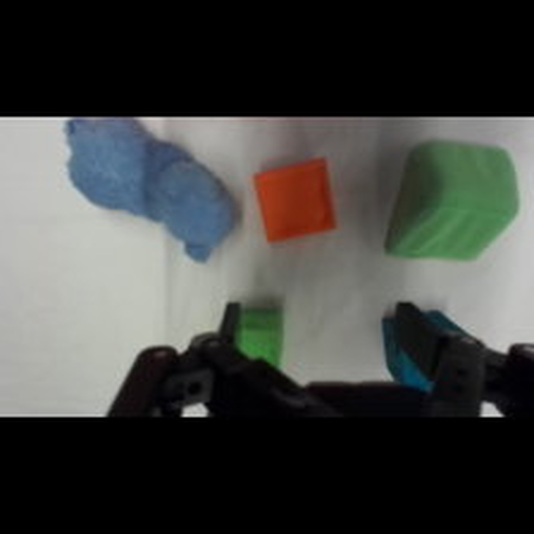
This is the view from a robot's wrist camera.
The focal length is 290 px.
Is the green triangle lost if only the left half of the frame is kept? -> yes
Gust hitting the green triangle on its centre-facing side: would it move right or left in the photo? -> right
